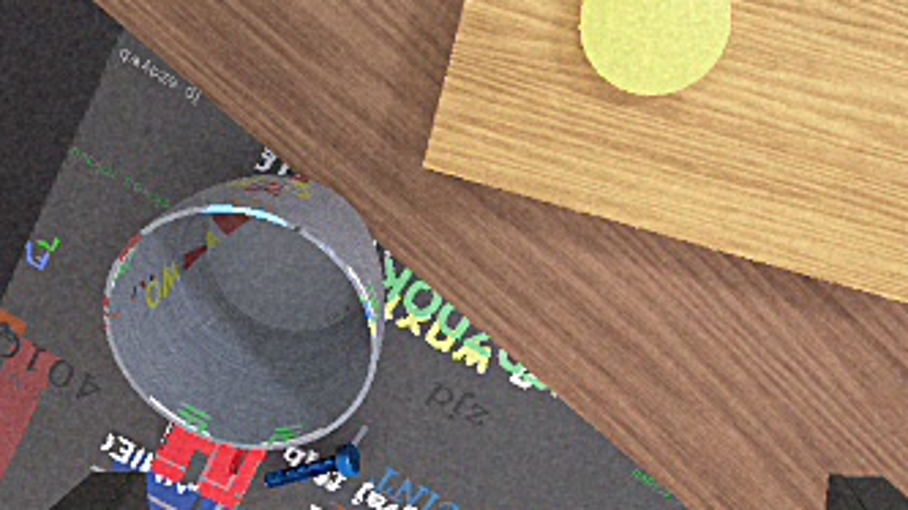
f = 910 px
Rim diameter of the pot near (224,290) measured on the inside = 0.103 metres
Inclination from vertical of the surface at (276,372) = 15°
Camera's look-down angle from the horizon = 63°
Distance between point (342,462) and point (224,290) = 0.100 metres
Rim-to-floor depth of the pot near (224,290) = 0.066 metres
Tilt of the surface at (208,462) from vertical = 90°
